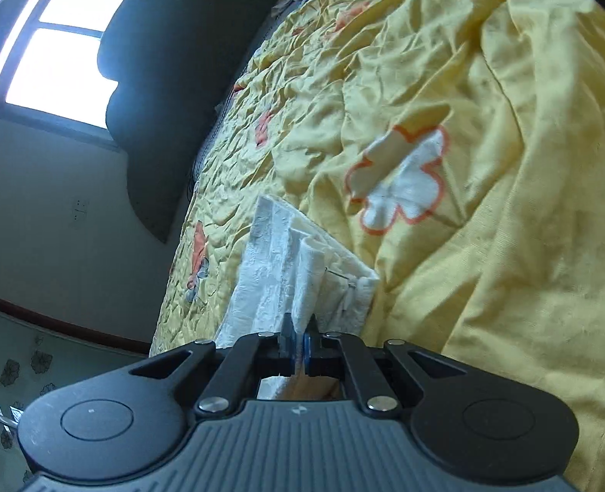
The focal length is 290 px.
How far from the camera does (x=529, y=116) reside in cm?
8.1

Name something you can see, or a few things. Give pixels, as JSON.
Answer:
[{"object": "towel", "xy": [279, 264]}]

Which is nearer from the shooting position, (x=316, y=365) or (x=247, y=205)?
(x=316, y=365)

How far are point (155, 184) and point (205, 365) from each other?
1.417 m

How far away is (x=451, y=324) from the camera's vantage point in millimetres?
98

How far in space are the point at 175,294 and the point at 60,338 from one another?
1.399 meters

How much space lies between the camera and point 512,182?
87 mm

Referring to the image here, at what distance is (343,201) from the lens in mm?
177

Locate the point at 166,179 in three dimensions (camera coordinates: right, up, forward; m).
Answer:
(-0.667, 0.333, 1.277)

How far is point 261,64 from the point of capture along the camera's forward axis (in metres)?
0.488

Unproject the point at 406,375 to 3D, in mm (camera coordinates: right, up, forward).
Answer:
(28, -35, 69)

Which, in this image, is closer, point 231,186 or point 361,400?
point 361,400

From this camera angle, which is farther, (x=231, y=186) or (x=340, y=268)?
(x=231, y=186)

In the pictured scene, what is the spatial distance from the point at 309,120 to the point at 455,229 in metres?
0.167

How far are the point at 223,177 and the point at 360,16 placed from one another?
0.354 metres

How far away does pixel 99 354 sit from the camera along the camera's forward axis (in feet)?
4.286

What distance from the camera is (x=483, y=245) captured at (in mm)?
95

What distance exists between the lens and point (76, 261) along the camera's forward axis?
1.234 metres
